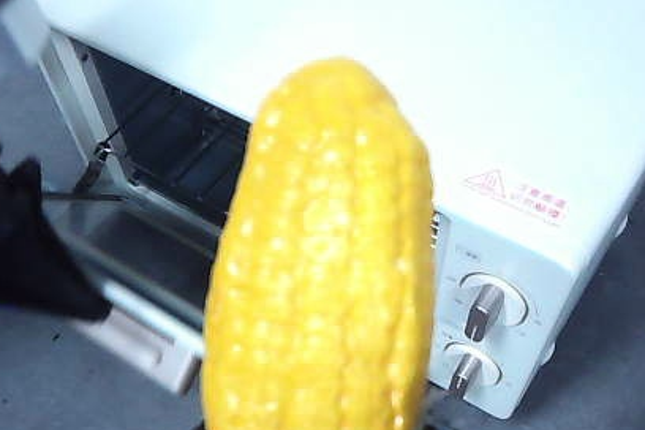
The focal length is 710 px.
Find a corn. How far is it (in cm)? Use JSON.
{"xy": [320, 331], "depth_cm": 10.3}
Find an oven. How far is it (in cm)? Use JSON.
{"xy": [430, 48], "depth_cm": 40.2}
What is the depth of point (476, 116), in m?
0.372
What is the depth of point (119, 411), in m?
0.510
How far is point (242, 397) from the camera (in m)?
0.105
